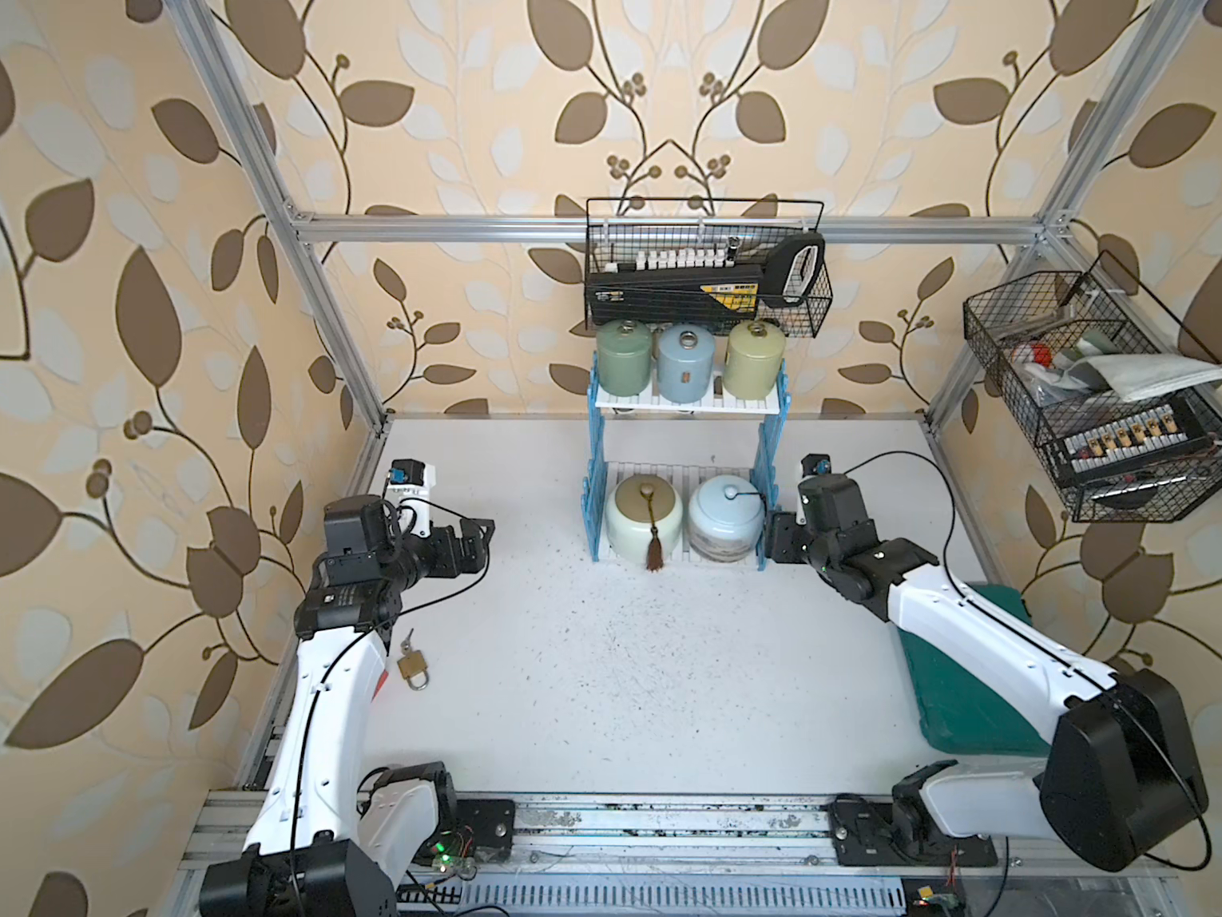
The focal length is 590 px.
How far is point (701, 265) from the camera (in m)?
0.855
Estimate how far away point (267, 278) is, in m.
0.912
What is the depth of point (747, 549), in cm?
94.1
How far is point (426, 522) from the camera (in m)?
0.693
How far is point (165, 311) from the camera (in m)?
0.719
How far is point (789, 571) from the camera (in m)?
0.999
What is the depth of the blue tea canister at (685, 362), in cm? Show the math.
Opposite edges: (656, 362), (714, 362)
Actual size ≈ 8.1 cm
Apparent size = 714 - 656 = 58 px
Depth = focal length * actual size / apparent size = 590 * 8.1 / 58 = 82.4 cm
